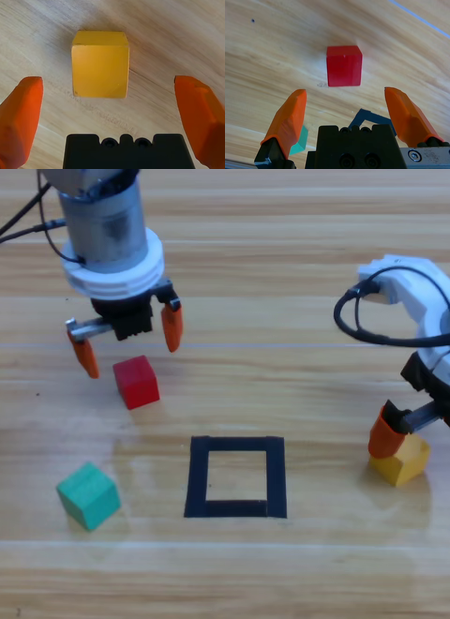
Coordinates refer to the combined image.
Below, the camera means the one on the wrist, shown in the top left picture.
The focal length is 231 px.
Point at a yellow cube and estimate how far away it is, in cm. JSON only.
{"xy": [100, 63], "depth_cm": 15.4}
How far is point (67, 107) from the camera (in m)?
0.215
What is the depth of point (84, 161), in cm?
7.2
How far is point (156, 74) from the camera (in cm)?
20.1
